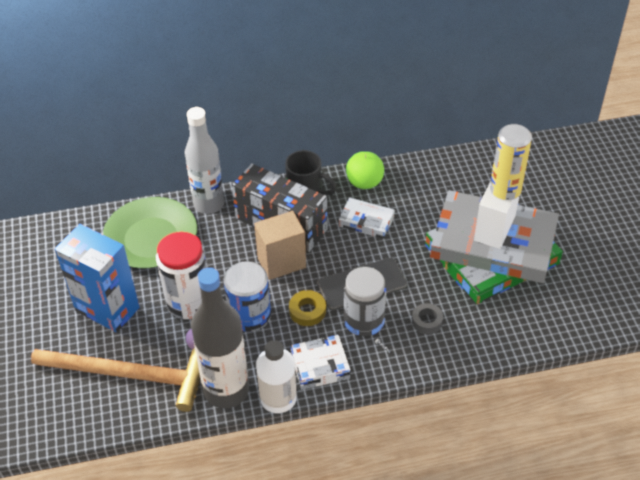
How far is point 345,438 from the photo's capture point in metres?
2.563

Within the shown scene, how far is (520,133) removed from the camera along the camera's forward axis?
1.627 metres

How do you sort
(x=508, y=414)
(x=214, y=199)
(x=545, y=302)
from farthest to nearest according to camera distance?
(x=508, y=414) → (x=214, y=199) → (x=545, y=302)

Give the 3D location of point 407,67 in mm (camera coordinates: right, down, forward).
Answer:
(188, -371, 2161)

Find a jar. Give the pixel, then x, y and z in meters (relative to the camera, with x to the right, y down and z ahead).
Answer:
(181,272), at (-0.229, 0.054, 1.664)

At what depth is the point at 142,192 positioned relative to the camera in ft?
7.448

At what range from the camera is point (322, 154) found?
2.303 metres

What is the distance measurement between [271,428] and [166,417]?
3.200 feet

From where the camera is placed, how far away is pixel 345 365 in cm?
166.4

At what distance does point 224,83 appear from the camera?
2.086 metres

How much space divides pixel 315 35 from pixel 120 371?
0.803 meters

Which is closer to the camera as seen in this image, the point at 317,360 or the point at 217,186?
the point at 317,360

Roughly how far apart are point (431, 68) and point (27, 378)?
106.8cm

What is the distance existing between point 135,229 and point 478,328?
2.184 feet

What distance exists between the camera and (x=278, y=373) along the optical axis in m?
1.562

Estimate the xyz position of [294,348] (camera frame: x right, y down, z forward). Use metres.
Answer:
(-0.043, 0.182, 1.688)

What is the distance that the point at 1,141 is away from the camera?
2073mm

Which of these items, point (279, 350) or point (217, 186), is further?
point (217, 186)
